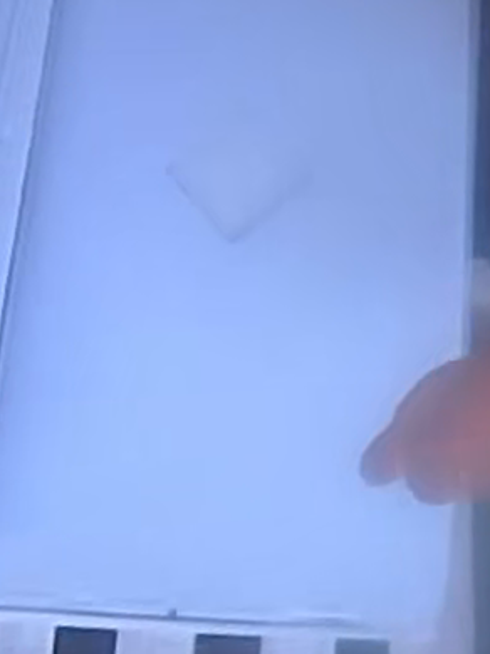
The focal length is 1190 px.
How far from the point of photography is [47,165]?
2.896ft

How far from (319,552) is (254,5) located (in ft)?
1.380

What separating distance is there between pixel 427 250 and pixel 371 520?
0.201 meters

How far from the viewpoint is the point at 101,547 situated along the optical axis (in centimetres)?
85.3

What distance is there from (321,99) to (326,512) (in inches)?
12.19

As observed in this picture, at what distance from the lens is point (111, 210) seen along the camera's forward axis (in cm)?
88.5

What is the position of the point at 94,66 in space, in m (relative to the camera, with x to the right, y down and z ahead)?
(-0.113, -0.198, 0.904)

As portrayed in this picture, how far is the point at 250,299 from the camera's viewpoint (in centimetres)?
88.0

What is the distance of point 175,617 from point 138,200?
297mm

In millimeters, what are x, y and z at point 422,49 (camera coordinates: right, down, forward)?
(139, -219, 920)

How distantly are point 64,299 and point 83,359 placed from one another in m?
0.045

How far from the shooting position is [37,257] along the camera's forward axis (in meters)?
0.873

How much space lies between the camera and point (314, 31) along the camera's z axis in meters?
0.923

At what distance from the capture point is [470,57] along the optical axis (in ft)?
3.070

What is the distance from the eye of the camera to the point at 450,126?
91.3 centimetres

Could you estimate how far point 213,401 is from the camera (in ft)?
2.864

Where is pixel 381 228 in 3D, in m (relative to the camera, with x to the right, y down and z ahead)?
(0.102, -0.074, 0.886)

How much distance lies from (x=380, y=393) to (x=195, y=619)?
0.662ft
